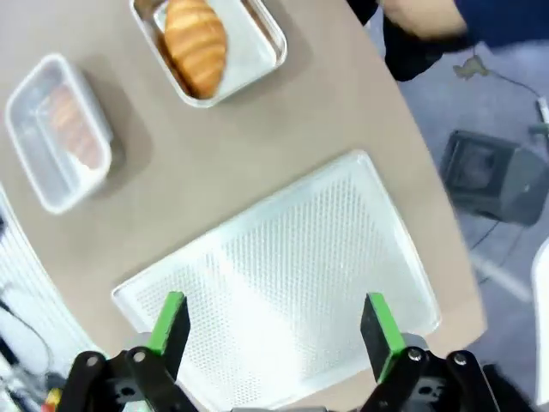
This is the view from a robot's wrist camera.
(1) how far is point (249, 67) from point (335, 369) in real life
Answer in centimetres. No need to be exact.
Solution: Around 45 centimetres
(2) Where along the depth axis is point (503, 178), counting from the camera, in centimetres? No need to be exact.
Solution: Around 85 centimetres
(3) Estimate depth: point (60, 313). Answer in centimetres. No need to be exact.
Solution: Around 58 centimetres
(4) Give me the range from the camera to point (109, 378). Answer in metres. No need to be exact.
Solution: Around 0.08 metres
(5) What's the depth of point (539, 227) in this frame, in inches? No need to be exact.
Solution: Around 51 inches
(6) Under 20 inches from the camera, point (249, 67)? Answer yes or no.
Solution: Yes
